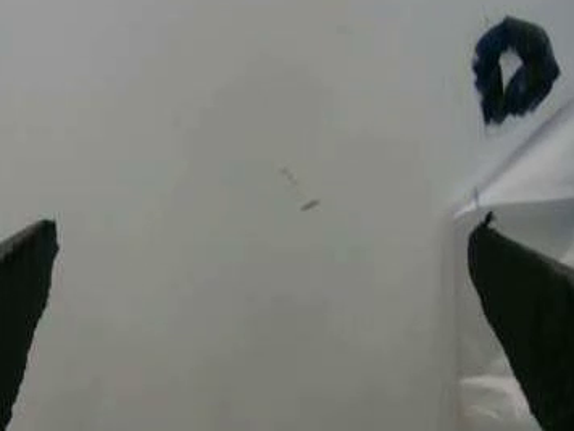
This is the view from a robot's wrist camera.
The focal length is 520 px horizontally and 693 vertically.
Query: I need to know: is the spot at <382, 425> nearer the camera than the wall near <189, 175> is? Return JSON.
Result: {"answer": false}
